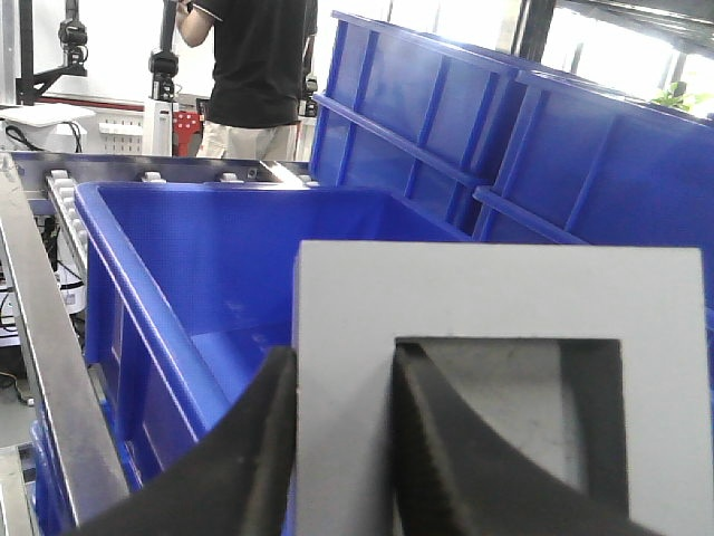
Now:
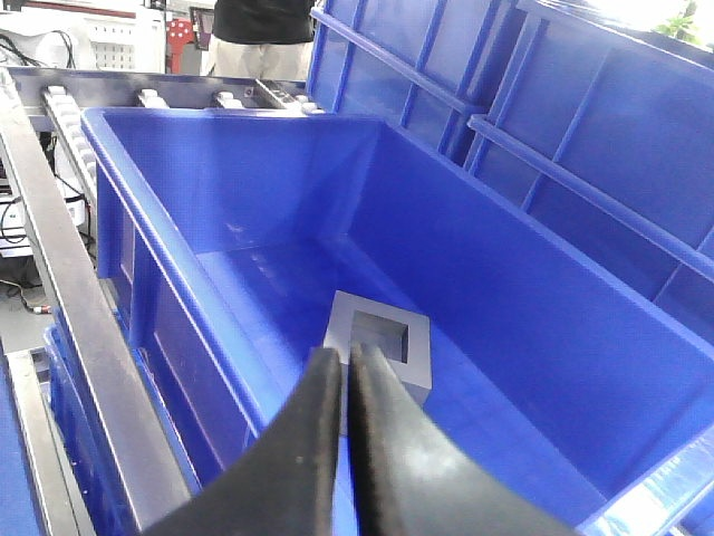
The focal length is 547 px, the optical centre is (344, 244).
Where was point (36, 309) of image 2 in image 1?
[29, 401]
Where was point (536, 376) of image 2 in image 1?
hidden
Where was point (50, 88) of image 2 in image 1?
[53, 172]
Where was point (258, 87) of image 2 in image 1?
[261, 168]
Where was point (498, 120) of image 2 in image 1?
[504, 190]
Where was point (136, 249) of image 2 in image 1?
[124, 327]
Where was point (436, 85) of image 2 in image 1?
[439, 159]
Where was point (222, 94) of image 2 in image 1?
[225, 175]
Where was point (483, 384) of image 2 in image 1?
hidden
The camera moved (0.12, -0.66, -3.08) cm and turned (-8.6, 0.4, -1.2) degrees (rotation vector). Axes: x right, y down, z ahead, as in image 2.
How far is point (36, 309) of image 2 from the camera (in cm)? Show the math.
In image 1: (29, 401)
Lens distortion: small
Corrected for the turn = (29, 401) rotated by (8.6, -0.4, 1.2) degrees = (31, 309)
Shift in x = 31 − 36 = -5 px, too small to triangulate
Estimated depth ≈ 170.9 cm
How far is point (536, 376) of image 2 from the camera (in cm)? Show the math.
In image 1: hidden, so can't triangulate
Estimated depth ≈ 53.4 cm
